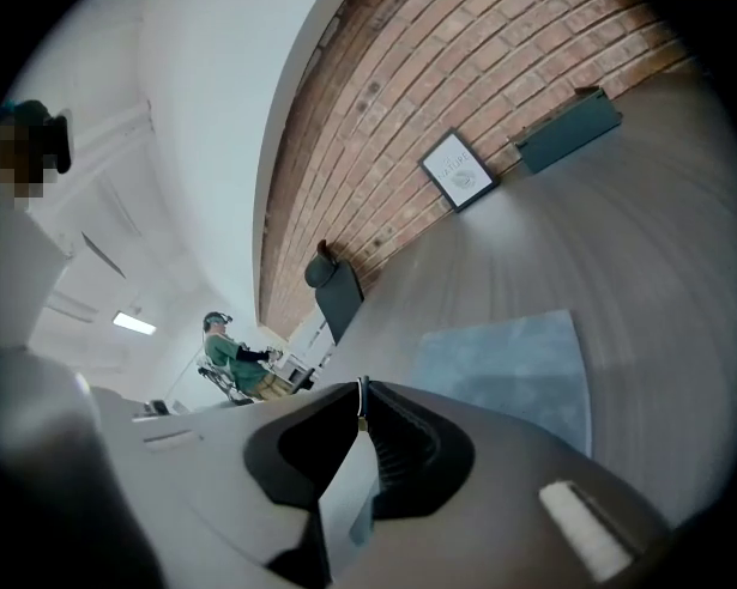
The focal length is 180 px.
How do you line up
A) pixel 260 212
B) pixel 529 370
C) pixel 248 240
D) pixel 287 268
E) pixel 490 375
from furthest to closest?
pixel 287 268, pixel 248 240, pixel 260 212, pixel 490 375, pixel 529 370

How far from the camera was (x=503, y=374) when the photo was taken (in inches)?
5.10

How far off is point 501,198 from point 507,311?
1.046ft

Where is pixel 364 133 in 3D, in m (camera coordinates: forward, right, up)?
(0.462, -0.011, 0.515)

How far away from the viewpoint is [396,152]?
475mm

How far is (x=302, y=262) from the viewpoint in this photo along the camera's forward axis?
3.825ft

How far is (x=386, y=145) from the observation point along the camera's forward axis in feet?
1.537

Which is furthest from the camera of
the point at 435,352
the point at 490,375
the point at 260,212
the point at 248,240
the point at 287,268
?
the point at 287,268

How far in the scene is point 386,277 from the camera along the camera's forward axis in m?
0.640

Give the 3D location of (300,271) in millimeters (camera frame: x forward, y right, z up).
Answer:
(1263, -499, 171)

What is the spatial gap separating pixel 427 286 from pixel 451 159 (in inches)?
14.87

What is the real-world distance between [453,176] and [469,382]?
0.521 metres

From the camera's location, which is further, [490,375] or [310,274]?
[310,274]

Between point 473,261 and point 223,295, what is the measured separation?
397.6cm

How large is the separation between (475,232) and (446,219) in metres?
0.230

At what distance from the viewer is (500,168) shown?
37.4cm

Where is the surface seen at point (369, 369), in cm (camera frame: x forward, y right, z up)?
(31.5, 0.2, -13.7)

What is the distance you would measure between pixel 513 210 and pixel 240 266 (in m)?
1.803

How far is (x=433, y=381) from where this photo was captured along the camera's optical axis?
19.0 cm

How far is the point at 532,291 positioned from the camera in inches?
6.02

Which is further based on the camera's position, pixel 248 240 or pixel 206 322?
pixel 206 322

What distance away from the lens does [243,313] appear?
3213 mm
